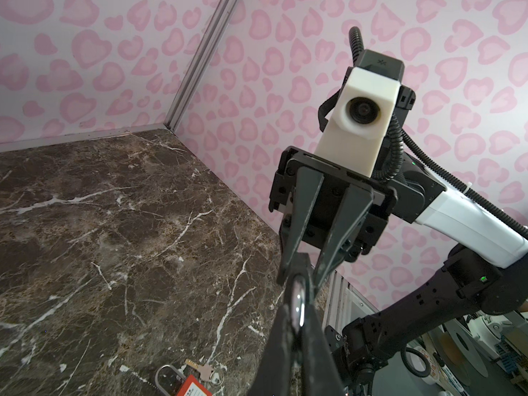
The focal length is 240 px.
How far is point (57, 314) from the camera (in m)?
0.333
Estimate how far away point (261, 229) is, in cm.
73.3
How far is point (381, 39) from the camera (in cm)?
62.6
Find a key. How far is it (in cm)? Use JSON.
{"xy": [206, 369], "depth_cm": 40.0}
